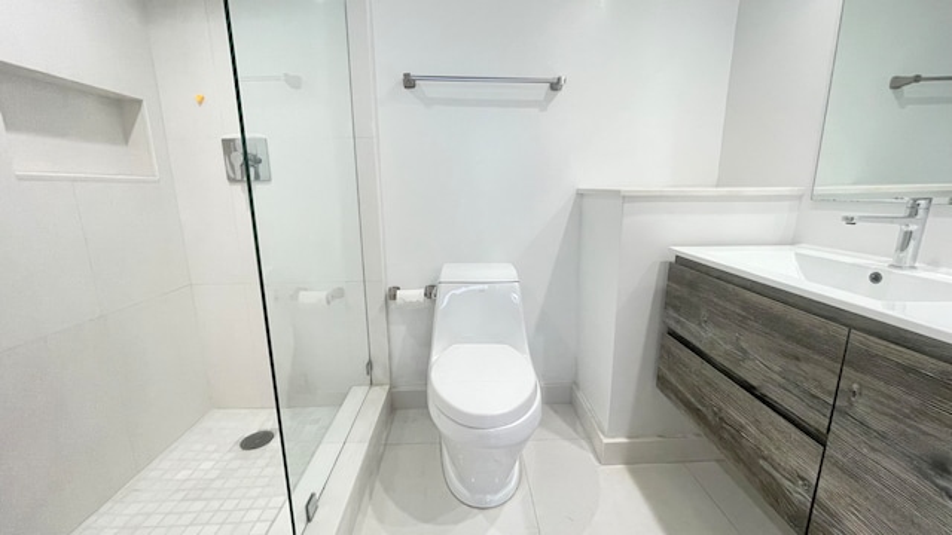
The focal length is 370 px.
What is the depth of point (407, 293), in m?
1.708
